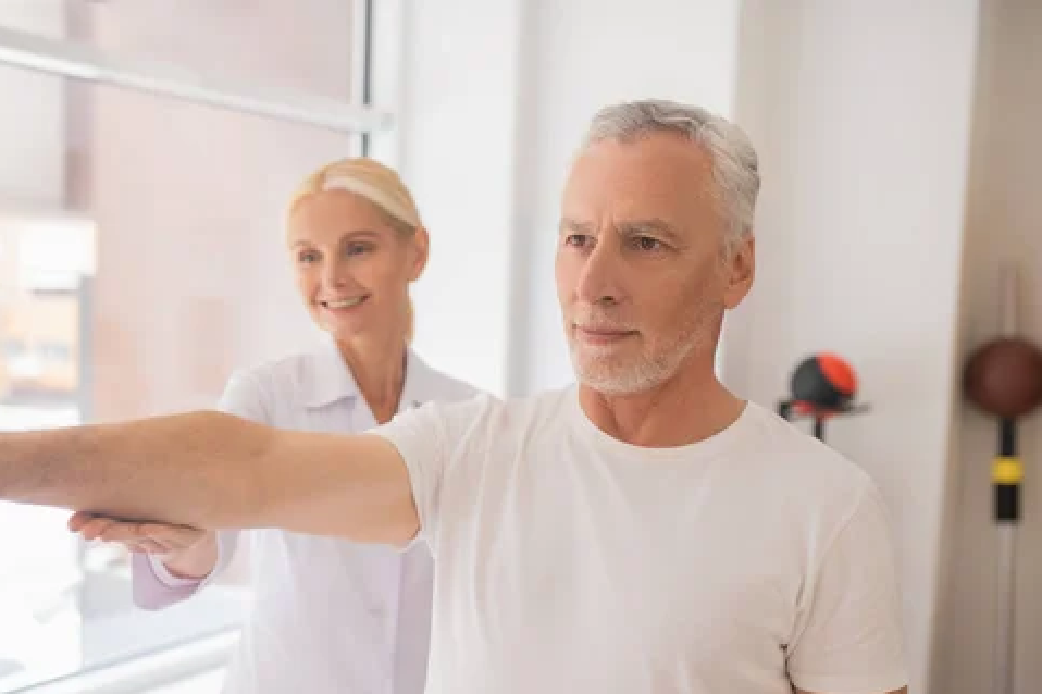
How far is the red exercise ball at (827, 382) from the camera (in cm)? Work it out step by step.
Endpoints: (789, 382), (858, 382)
Physical size ≈ 17.0 cm
Size in the image = 858 - 789 = 69 px
Focal length ≈ 1130 px
Depth = focal length × physical size / size in the image = 1130 × 17.0 / 69 = 278.4 cm
